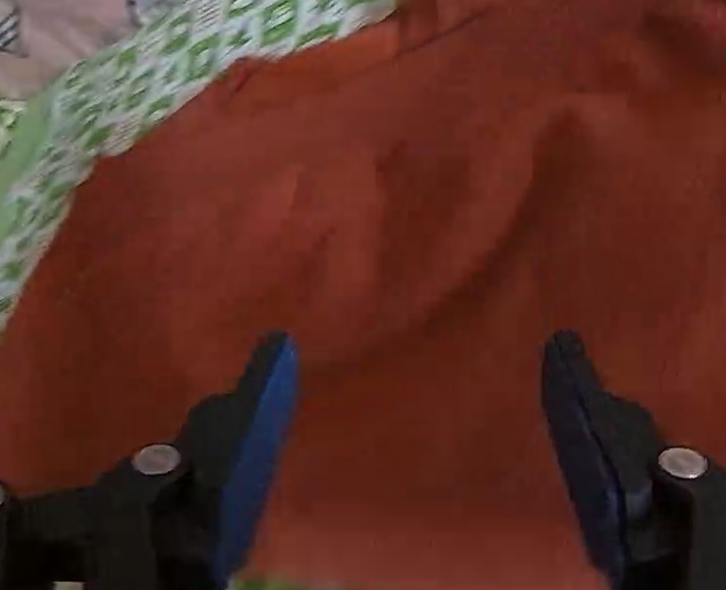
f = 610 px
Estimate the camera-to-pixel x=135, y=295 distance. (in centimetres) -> ~31.8 cm.
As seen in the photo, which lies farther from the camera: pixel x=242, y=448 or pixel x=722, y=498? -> Pixel x=242, y=448.
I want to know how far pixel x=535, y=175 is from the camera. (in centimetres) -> ~21.7 cm.
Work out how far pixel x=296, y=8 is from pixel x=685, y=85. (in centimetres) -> ~31.6 cm.
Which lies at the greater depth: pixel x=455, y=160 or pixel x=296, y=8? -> Pixel x=296, y=8.
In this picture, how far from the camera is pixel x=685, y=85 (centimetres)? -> ~18.5 cm.
